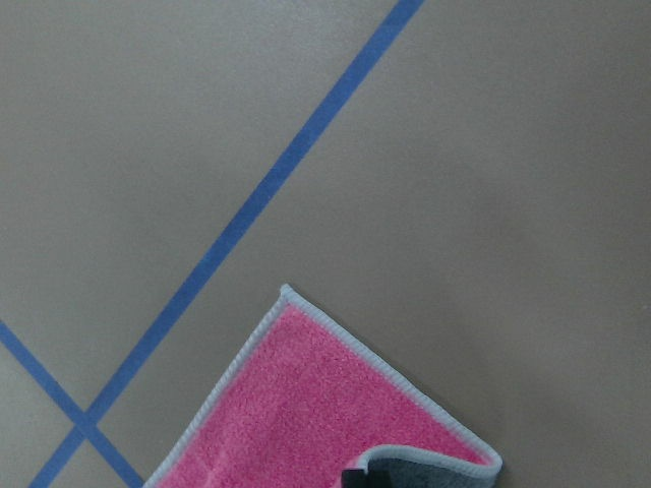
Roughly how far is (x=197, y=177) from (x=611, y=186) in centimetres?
18.5

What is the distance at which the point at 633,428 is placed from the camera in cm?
19.0

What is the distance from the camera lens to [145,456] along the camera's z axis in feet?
0.782

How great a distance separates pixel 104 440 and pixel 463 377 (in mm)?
185

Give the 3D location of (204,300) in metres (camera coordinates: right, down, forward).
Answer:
(-0.060, 0.029, 0.232)

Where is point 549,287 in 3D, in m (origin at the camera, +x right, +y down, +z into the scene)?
(0.094, 0.019, 0.197)

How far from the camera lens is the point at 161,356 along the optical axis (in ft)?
0.777

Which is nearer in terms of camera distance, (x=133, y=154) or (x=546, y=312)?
(x=546, y=312)

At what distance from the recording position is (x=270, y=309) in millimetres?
224

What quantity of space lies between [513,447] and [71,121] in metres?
0.268

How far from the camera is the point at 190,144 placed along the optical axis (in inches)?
9.20

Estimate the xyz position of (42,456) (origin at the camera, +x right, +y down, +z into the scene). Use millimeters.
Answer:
(-153, 116, 252)

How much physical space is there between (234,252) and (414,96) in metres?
0.111

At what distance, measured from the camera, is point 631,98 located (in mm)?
190

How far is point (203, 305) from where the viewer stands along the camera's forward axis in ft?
0.760

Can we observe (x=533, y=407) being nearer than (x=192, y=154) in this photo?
Yes

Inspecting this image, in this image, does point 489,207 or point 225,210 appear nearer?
point 489,207

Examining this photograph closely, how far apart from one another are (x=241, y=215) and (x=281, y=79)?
0.221ft

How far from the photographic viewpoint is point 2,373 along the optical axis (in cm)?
25.8

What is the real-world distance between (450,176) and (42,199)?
0.700ft

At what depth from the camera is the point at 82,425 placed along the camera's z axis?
24.6cm
